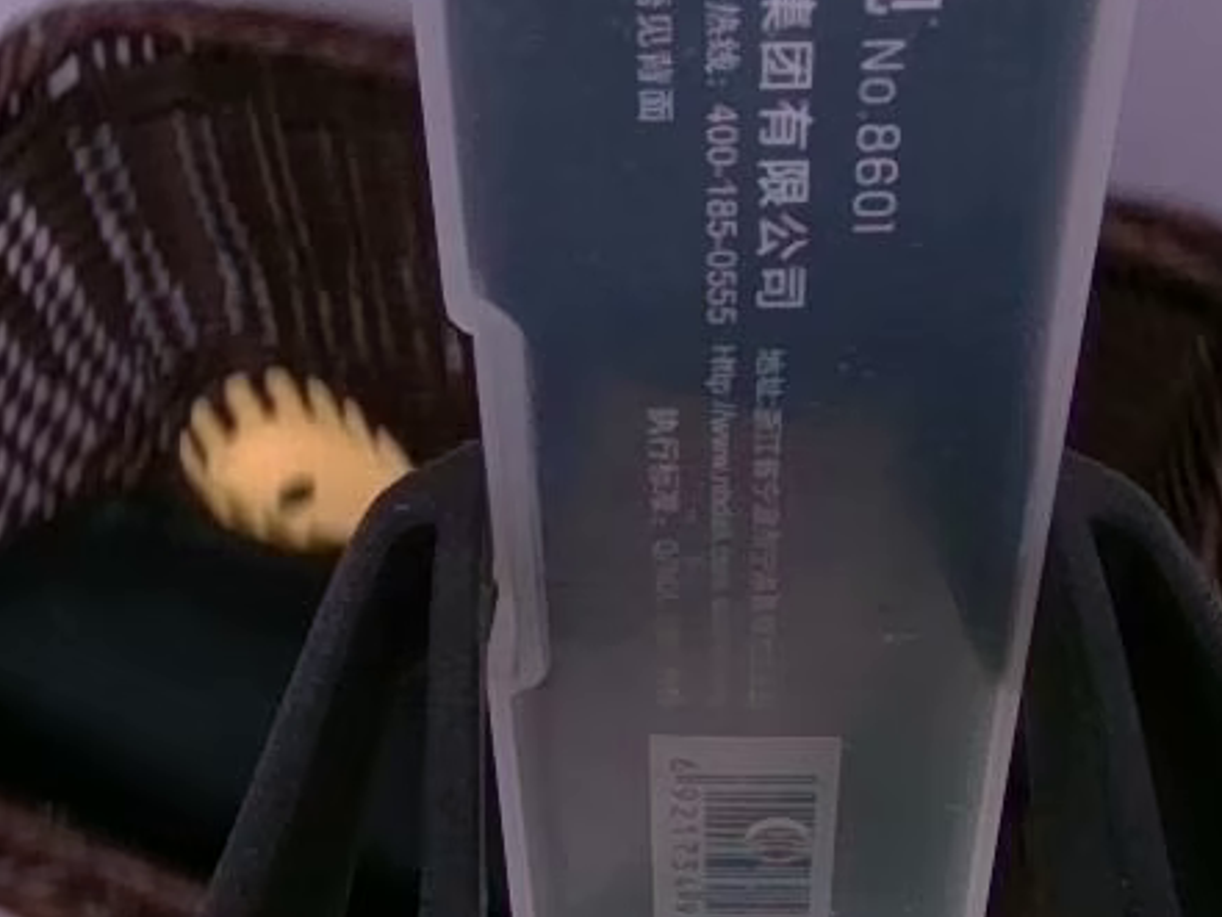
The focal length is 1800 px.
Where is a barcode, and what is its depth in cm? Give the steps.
Position in the image: (746, 790)
Opposite edges: (655, 883), (829, 883)
Apparent size = 829 - 655 = 174 px
True size ≈ 1.2 cm
Distance = focal length * true size / apparent size = 1800 * 1.2 / 174 = 12.4 cm
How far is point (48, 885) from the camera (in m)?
0.286
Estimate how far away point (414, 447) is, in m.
0.447
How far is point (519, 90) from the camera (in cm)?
9.0
